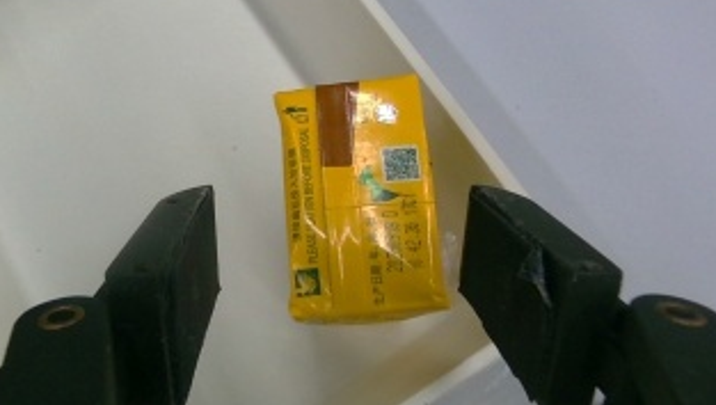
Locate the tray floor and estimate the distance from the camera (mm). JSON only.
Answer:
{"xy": [58, 106], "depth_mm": 245}

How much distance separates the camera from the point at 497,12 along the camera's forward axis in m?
0.265

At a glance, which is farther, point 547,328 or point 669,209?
point 669,209

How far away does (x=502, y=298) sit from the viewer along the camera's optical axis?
9.0 centimetres

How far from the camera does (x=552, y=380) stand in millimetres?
79

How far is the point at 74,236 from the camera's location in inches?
9.07

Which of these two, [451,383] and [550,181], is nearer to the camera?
[451,383]

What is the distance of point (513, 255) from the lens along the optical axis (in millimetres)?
86

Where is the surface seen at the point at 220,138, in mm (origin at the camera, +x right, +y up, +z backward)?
(-68, 32, -243)

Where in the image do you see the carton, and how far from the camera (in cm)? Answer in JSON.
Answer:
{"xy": [360, 202], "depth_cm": 12.7}

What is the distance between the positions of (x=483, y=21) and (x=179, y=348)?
0.241m

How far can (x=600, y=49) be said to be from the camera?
0.856ft

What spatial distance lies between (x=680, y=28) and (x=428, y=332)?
0.653 feet

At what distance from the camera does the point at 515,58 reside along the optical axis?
10.20 inches

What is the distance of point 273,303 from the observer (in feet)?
0.738

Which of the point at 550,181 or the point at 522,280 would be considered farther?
the point at 550,181

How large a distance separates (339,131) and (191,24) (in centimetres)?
16.9

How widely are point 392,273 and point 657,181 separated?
0.181 m

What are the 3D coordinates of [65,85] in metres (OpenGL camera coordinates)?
(-0.154, 0.062, -0.248)
